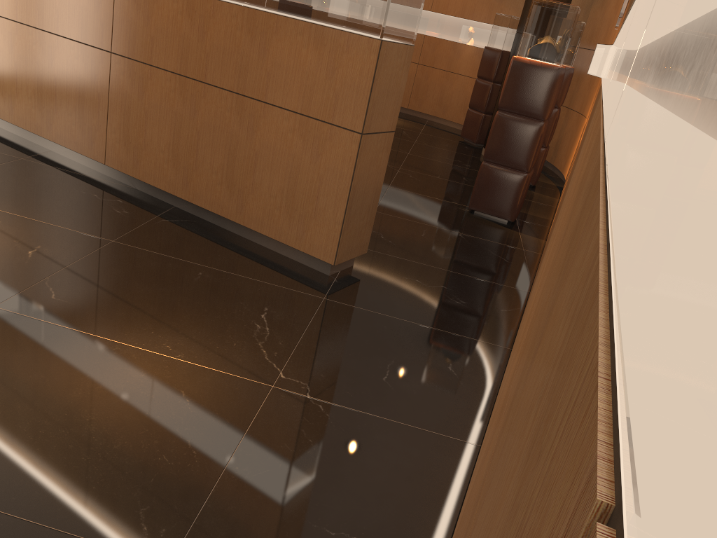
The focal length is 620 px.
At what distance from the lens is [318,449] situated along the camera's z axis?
94.3 inches

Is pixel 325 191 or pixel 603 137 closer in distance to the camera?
pixel 603 137

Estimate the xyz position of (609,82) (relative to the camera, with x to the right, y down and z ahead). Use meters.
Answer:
(0.89, -0.66, 2.20)

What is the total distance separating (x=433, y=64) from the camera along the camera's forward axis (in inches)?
449

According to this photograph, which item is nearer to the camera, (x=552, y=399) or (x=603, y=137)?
(x=552, y=399)

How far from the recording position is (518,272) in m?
4.78

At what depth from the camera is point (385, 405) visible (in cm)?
277

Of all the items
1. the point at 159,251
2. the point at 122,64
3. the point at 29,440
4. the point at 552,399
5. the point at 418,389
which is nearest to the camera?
the point at 552,399

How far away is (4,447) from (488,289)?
311 centimetres

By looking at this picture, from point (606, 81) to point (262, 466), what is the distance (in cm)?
227

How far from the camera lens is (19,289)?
301 centimetres

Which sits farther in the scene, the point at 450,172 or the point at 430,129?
the point at 430,129

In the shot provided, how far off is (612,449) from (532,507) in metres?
0.12

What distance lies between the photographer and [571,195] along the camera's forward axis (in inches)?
74.5

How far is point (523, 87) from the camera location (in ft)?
18.4

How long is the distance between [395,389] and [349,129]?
1.54m

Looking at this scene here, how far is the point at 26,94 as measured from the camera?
505cm

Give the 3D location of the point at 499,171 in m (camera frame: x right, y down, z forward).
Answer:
(1.34, -0.93, 5.90)

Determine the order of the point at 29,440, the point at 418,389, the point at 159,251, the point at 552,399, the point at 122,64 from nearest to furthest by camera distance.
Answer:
the point at 552,399
the point at 29,440
the point at 418,389
the point at 159,251
the point at 122,64

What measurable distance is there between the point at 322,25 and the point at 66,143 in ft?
8.40

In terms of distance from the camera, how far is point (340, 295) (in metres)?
3.72

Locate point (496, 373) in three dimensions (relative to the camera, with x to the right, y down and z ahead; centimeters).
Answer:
(72, 55, 324)

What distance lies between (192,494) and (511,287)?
2980mm
